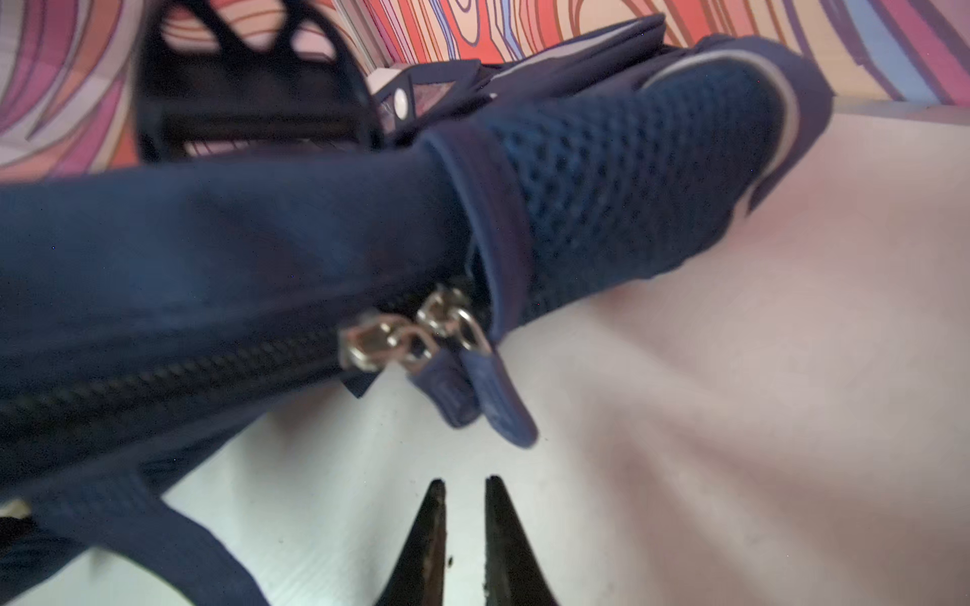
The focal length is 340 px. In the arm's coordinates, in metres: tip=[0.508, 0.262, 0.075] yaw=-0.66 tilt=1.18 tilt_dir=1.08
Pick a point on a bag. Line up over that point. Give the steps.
Bag: pixel (207, 285)
Spot straight below the gripper: (519, 525)
Gap right in the picture: about -0.002 m
Gap up in the picture: about 0.009 m
Picture right, in the arm's axes = (cos(yaw), sin(yaw)) = (cos(-0.66), sin(-0.66)) = (0.790, -0.613)
Picture up, in the arm's axes = (-sin(yaw), cos(yaw)) = (0.613, 0.790)
Move = gap right * picture right + gap up * picture up = -0.002 * (0.790, -0.613) + 0.009 * (0.613, 0.790) = (0.004, 0.008) m
Goal = tip + move = (0.508, 0.262) + (0.004, 0.008) = (0.512, 0.270) m
Length of the move = sqrt(0.004^2 + 0.008^2) = 0.009 m
Already lined up (within 0.02 m)? 0.009 < 0.02, so yes
